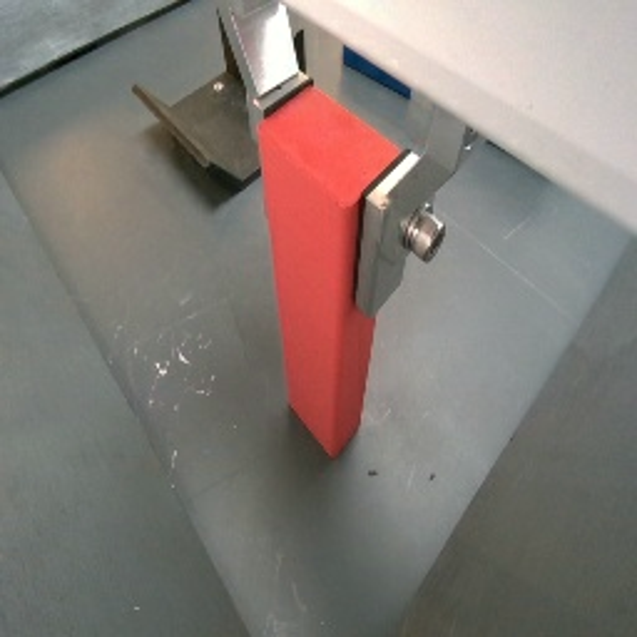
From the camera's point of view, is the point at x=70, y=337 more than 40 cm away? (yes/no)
no

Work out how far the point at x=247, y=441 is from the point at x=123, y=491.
about 7.0 cm

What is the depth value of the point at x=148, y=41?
about 45.6 cm

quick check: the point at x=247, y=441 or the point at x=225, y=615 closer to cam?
the point at x=225, y=615

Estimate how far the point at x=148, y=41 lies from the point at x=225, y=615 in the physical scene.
about 47.2 cm

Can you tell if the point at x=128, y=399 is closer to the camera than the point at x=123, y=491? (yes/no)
no

